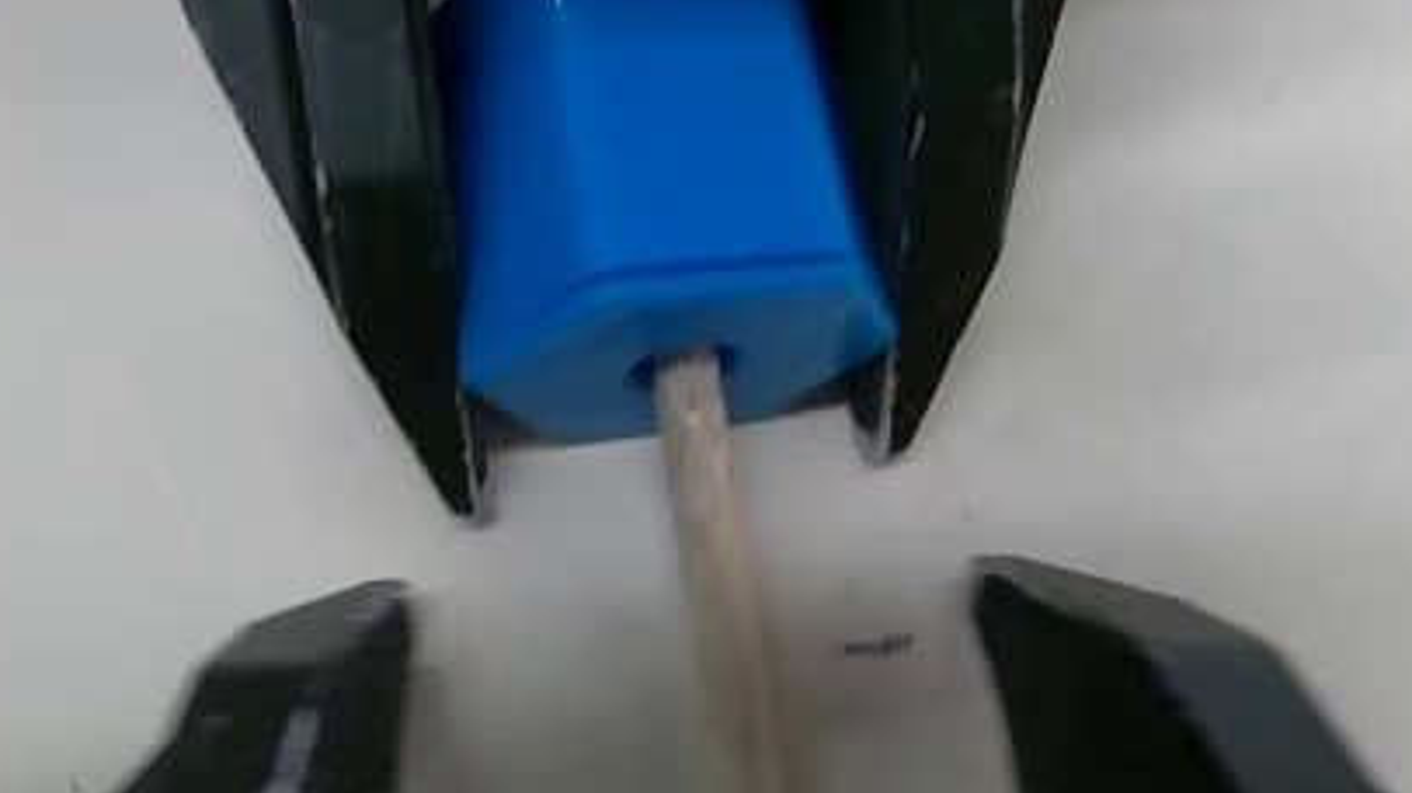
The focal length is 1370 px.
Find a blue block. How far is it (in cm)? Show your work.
Position in the image: (648, 165)
Opposite edges: (455, 184), (832, 137)
Span in pixels = √((832 - 455)² + (184 - 137)²) = 380 px
Physical span ≈ 2.6 cm
Depth = focal length · physical span / span in pixels = 1370 · 2.6 / 380 = 9.4 cm
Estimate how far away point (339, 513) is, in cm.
10.7
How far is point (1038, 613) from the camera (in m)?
0.099
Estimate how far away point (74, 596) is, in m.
0.105
